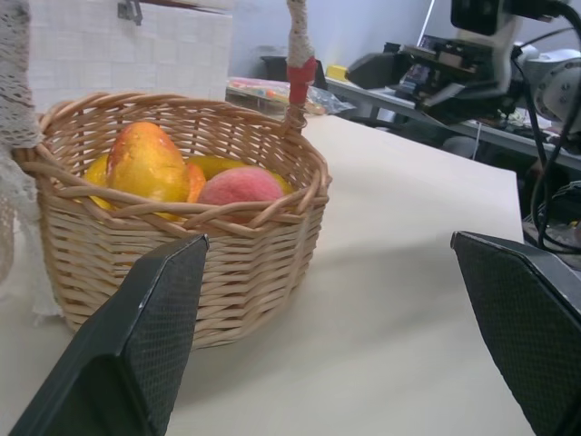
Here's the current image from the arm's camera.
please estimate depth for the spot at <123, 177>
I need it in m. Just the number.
0.218
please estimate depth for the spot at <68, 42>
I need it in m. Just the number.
0.390
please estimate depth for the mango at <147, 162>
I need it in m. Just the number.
0.228
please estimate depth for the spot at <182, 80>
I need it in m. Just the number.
0.504
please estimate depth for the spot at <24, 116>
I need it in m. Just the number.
0.158
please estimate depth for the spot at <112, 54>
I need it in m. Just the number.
0.427
